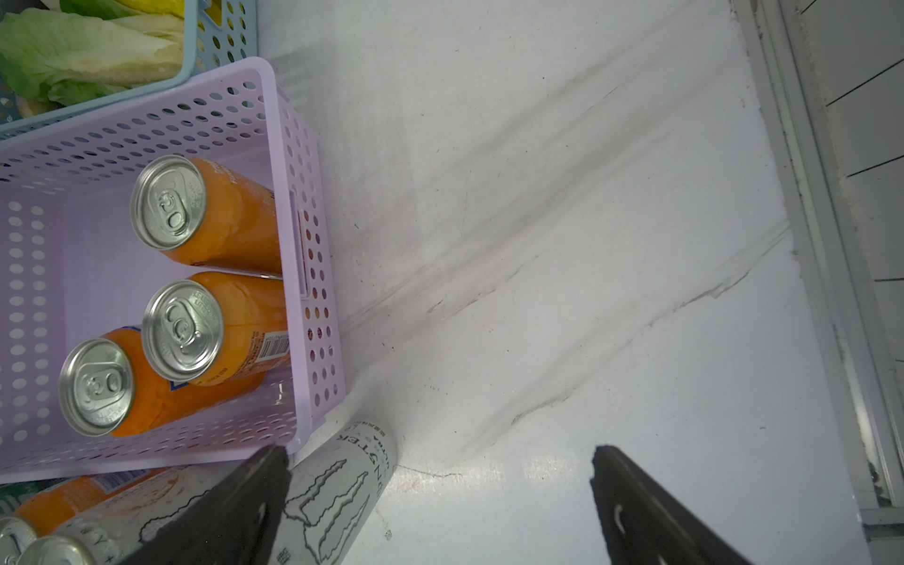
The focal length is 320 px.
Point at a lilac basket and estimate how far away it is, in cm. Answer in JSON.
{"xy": [83, 277], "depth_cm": 34.0}
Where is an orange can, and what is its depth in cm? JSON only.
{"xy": [214, 336], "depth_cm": 17.8}
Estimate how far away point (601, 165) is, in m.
0.26
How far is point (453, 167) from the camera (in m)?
0.28
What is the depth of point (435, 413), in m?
0.27
